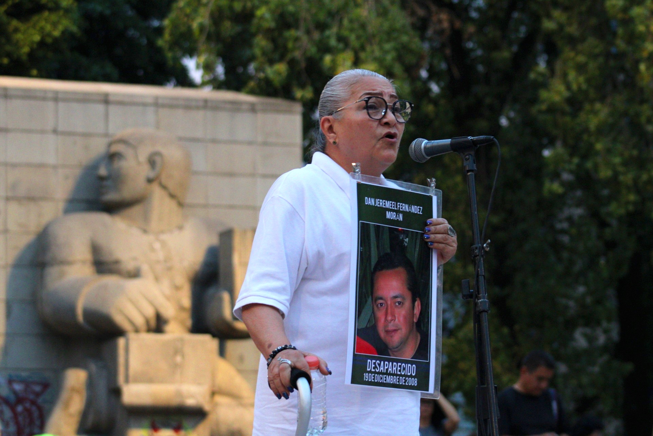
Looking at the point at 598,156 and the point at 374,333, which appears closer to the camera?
the point at 374,333

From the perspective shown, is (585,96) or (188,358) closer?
(188,358)

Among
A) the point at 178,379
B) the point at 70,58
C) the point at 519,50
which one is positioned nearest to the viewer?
the point at 178,379

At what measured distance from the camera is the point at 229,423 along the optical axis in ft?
45.5

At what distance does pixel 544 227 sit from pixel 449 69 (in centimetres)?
272

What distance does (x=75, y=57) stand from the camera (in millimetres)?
29017

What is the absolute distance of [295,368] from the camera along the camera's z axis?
14.2 ft

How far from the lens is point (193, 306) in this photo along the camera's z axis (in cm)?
1492

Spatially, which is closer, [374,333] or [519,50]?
[374,333]

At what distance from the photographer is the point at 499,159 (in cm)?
643

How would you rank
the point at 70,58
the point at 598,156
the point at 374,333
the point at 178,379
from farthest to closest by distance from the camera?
the point at 70,58, the point at 598,156, the point at 178,379, the point at 374,333

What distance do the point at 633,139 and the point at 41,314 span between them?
850 centimetres

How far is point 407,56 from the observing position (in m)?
20.6

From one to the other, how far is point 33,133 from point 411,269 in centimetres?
1049

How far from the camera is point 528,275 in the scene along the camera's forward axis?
21508 mm

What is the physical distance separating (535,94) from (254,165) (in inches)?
287

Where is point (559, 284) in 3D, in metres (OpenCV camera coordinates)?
(3.04, 0.87, 21.20)

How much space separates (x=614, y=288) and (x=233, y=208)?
10260mm

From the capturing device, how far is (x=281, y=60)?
2048cm

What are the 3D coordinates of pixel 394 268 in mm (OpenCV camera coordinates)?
(210, 157, 5001)

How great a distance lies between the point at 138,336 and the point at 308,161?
787 cm

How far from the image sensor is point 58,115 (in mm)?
15254

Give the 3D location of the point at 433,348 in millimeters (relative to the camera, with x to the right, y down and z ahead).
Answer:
(337, 412, 5113)
